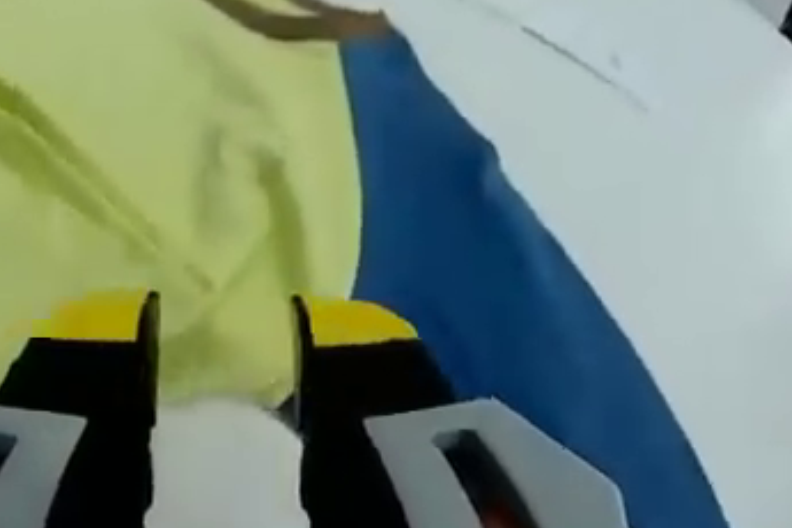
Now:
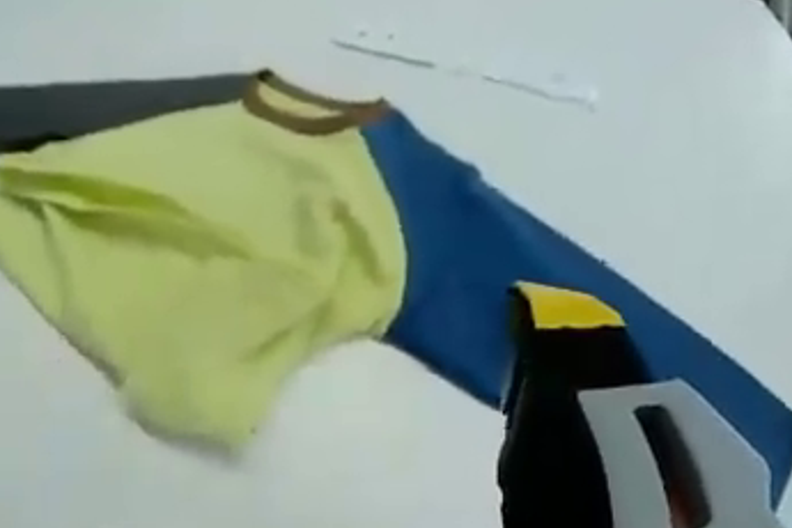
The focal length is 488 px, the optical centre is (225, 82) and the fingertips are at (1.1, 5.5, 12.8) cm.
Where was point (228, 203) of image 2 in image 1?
[106, 112]
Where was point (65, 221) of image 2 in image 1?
out of view
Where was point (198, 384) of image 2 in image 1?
out of view
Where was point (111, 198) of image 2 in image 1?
out of view
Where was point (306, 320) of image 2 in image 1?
[179, 341]
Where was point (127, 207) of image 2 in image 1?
out of view
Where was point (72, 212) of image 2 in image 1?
out of view
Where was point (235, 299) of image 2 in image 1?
[54, 262]
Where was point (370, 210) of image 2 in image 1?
[320, 172]
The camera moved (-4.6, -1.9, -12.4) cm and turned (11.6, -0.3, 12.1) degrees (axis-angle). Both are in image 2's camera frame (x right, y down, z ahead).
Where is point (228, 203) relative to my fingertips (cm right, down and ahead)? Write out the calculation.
In image 1: (106, 112)
Lens distortion: small
Corrected for the turn = (106, 112) rotated by (-11.6, 0.3, -12.1) degrees = (124, 238)
Shift in x = 124 - 228 = -104 px
Pixels from centre = 124 - 225 = -101 px
Depth = (focal length * move right - pixels from centre * move ahead) / shift = (488 * (-4.6) - (-101) * (-12.4)) / (-104) = (-2244.8 - 1252.4) / (-104) = -3497.2 / (-104) = 33.6 cm
Right of the camera ≈ 0.2 cm
Down from the camera ≈ 8.5 cm
From the fingertips = (right, down, depth) - fingertips = (0.2, 8.5, 33.6) - (1.1, 5.5, 12.8) = (-0.9, 3.0, 20.8) cm
Would closing now pinch that exact spot? no
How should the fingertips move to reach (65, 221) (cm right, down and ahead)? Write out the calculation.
In image 1: out of view, so can't triangulate
Estimated depth ≈ 32.8 cm
Right of the camera ≈ -11.5 cm
Down from the camera ≈ 10.0 cm
From the fingertips = (right, down, depth) - fingertips = (-11.5, 10.0, 32.8) - (1.1, 5.5, 12.8) = (-12.6, 4.5, 20.0) cm
Would closing now pinch that exact spot? no
